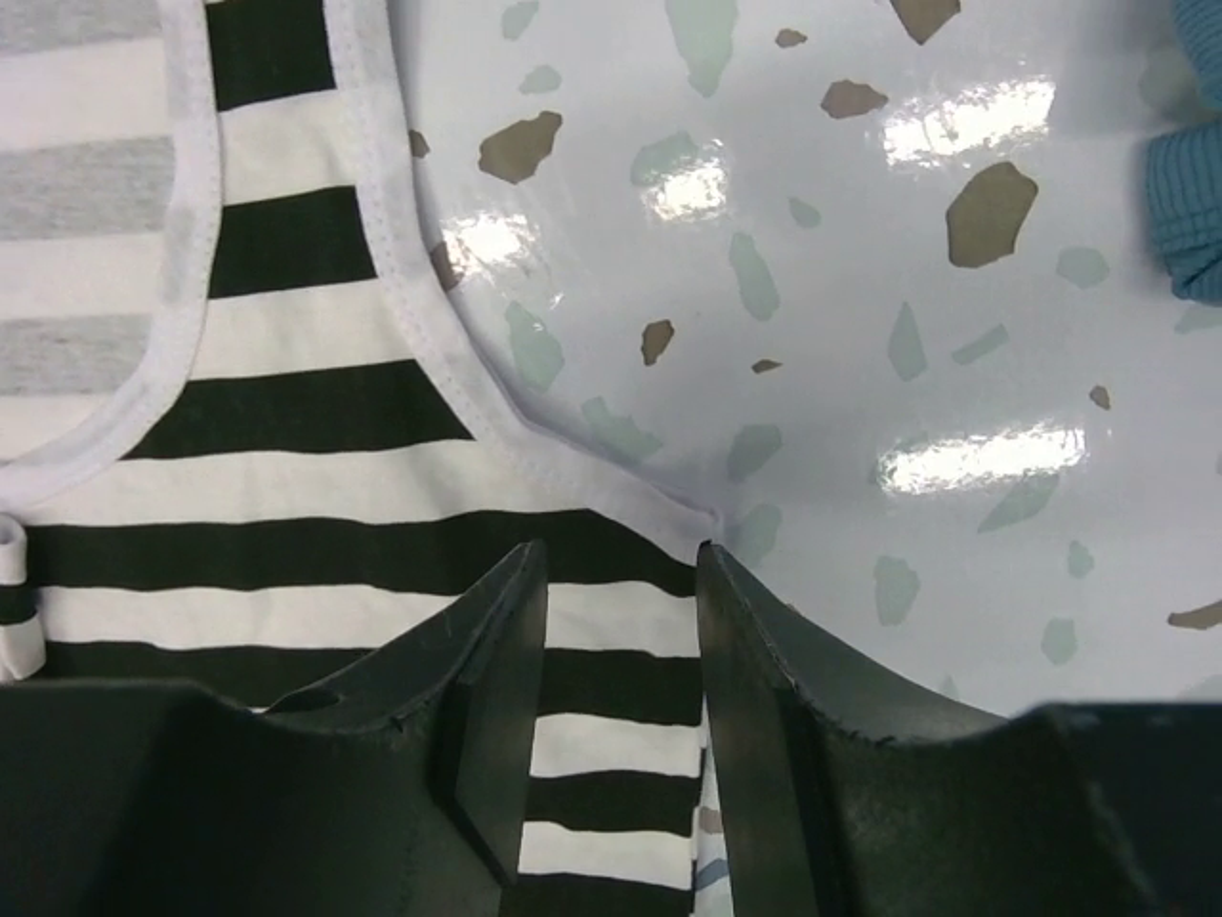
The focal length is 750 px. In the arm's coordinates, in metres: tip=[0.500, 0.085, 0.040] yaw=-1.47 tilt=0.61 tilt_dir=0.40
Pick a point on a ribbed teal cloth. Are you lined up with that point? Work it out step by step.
Ribbed teal cloth: at (1186, 161)
Where the gripper would land, going straight down: (643, 516)
Gap right in the image ≈ 0.092 m
Gap up in the image ≈ 0.074 m
Image right, in the arm's axes = (cos(yaw), sin(yaw)) = (cos(-1.47), sin(-1.47)) = (0.101, -0.995)
Image up, in the arm's axes = (-sin(yaw), cos(yaw)) = (0.995, 0.101)
Move = gap right × image right + gap up × image up = 0.092 × (0.101, -0.995) + 0.074 × (0.995, 0.101) = (0.083, -0.084) m
New position = tip + move = (0.500, 0.085) + (0.083, -0.084) = (0.583, 0.001) m
Distance to move = √(0.083² + (-0.084)²) = 0.118 m
Lined up (within 0.02 m)? 0.118 ≥ 0.02, so no
